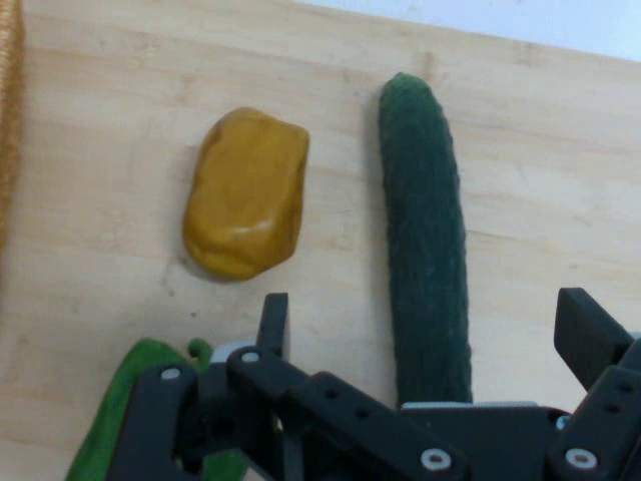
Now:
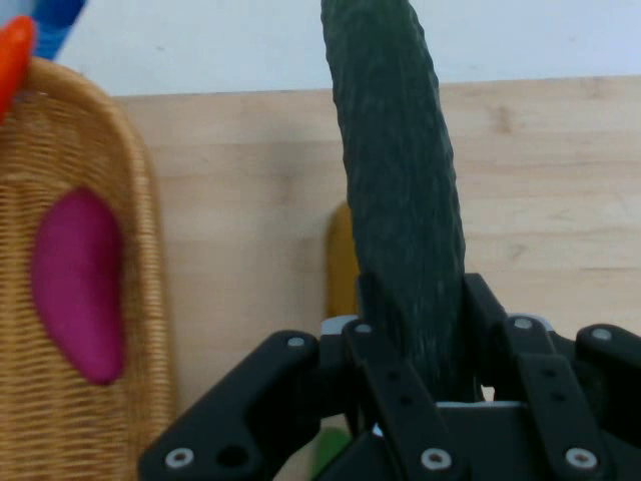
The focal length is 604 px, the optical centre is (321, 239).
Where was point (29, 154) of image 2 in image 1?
out of view
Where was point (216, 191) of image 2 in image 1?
[106, 78]
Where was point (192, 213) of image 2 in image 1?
[74, 96]
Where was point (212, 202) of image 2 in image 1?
[99, 89]
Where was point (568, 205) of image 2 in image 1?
[469, 166]
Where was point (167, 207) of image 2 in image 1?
[47, 84]
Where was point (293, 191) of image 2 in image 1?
[191, 95]
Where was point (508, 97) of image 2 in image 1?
[437, 44]
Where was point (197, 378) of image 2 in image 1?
[40, 270]
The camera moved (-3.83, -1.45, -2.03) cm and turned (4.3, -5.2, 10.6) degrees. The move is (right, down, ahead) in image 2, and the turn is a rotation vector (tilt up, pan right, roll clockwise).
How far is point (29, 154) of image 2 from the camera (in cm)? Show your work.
In image 1: out of view, so can't triangulate
Depth ~ 38.4 cm
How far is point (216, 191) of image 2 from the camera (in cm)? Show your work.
In image 1: (106, 78)
Lens distortion: small
Without the rotation = (106, 78) rotated by (-4.3, 5.2, -10.6) degrees = (148, 165)
Disparity in x = 148 - 216 = -68 px
Pixels from centre = 148 - 321 = -173 px
Depth = (focal length * move right - pixels from centre * move ahead) / disparity = (604 * (-3.83) - (-173) * (-2.03)) / (-68) = (-2313.32 - 351.19) / (-68) = -2664.51 / (-68) = 39.2 cm
